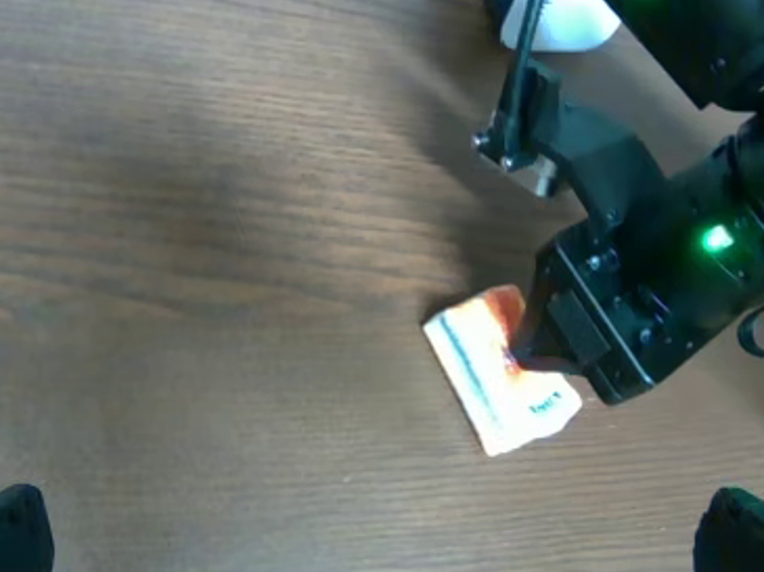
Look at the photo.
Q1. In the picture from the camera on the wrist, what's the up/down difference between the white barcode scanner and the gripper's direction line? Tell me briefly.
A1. Offset is 2.5 cm up.

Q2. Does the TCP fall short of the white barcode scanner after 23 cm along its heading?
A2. Yep

